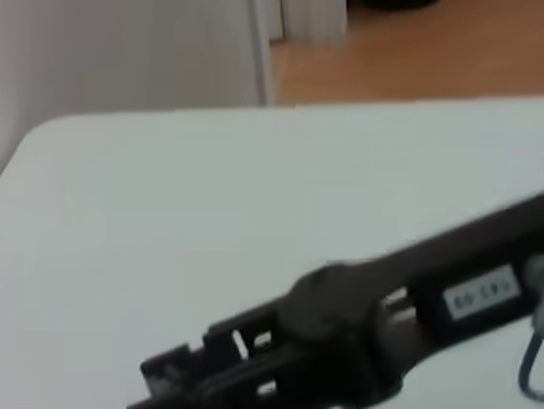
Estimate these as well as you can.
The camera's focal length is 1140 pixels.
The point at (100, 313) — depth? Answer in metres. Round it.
0.55 m
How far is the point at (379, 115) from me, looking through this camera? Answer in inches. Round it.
26 in
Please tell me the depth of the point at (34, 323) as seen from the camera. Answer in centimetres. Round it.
55 cm
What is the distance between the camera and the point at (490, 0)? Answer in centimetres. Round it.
252 cm
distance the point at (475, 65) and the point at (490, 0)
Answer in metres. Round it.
0.28 m
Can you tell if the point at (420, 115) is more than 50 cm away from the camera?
yes
